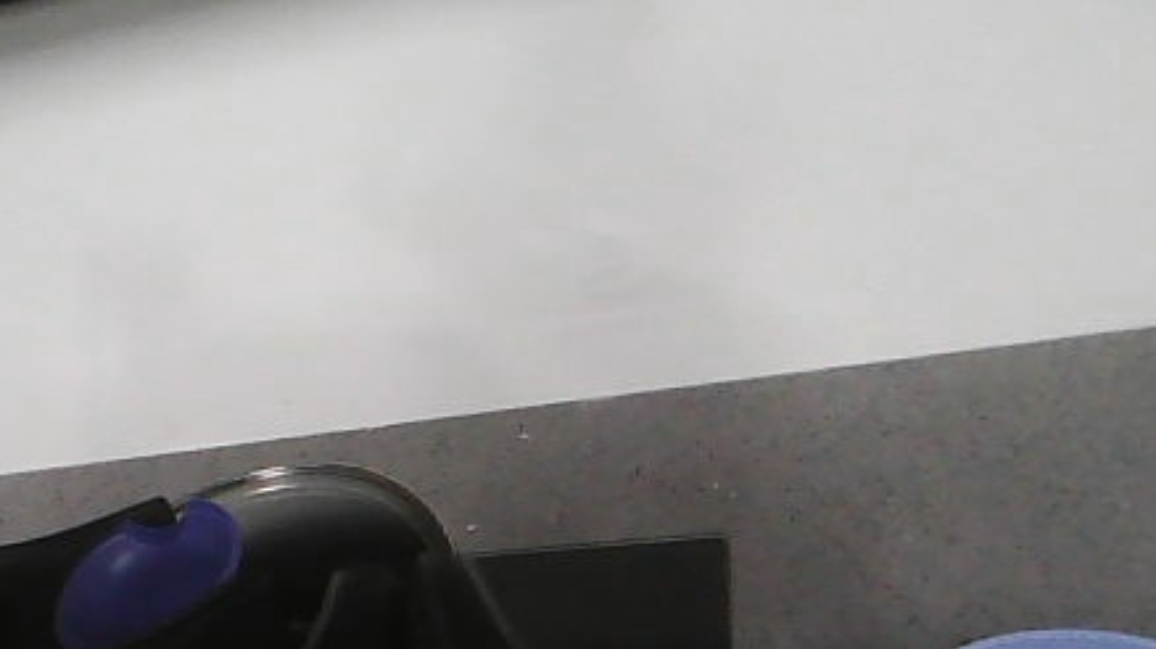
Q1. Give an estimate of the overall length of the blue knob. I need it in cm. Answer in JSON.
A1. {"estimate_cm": 6}

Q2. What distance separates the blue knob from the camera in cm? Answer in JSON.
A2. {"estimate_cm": 39}

